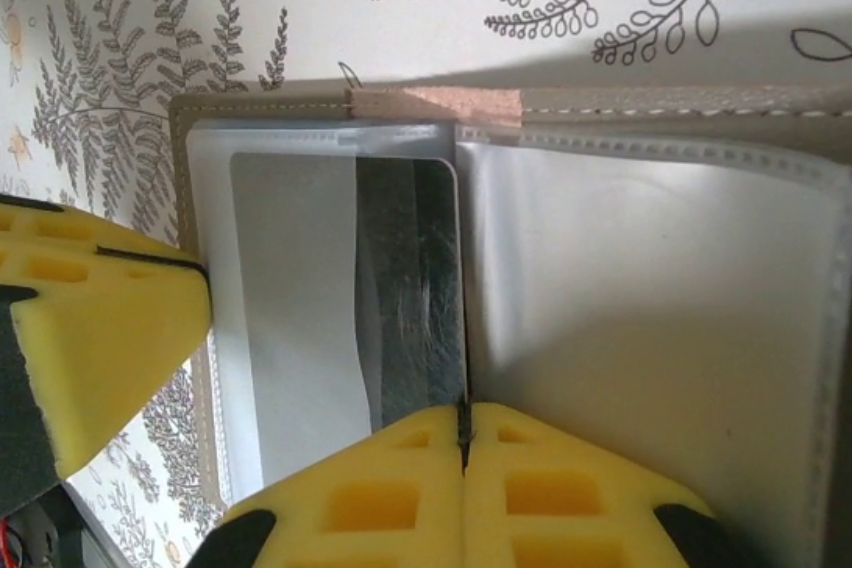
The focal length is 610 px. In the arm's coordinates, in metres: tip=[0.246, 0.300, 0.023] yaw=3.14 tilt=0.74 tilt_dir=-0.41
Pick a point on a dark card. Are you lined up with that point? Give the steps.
Dark card: pixel (412, 298)
Going straight down, the gripper lands at: (492, 416)
Gap right in the picture ≈ -0.012 m
Gap up in the picture ≈ 0.019 m
Picture right, in the arm's axes = (cos(yaw), sin(yaw)) = (cos(3.14), sin(3.14)) = (-1.000, 0.002)
Picture up, in the arm's axes = (-sin(yaw), cos(yaw)) = (-0.002, -1.000)
Move = gap right × picture right + gap up × picture up = -0.012 × (-1.000, 0.002) + 0.019 × (-0.002, -1.000) = (0.012, -0.019) m
Target = tip + move = (0.246, 0.300) + (0.012, -0.019) = (0.258, 0.281) m
Distance to move = √(0.012² + (-0.019)²) = 0.022 m
Lined up (within 0.02 m)? 0.022 ≥ 0.02, so no
